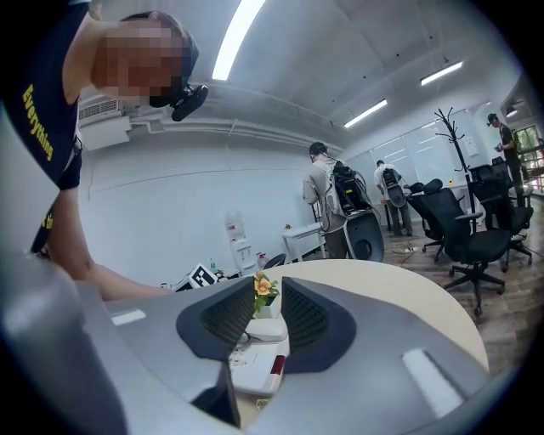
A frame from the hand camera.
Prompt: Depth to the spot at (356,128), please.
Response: About 130.0 inches

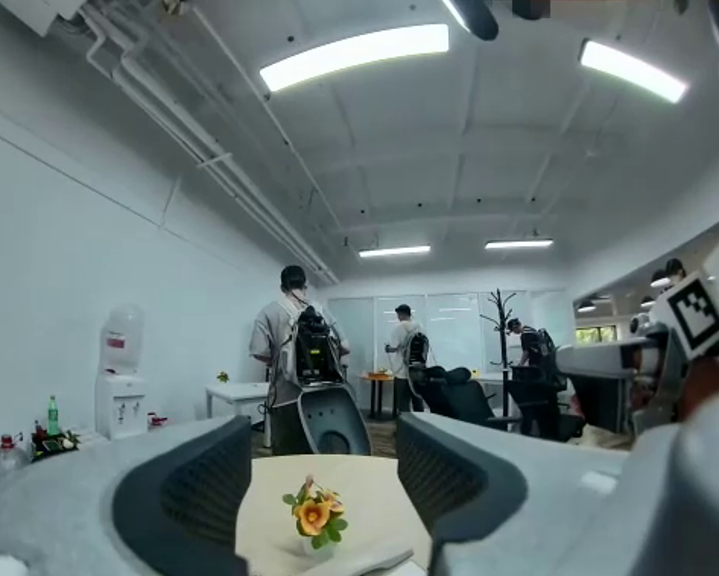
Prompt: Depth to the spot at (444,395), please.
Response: About 63.7 inches

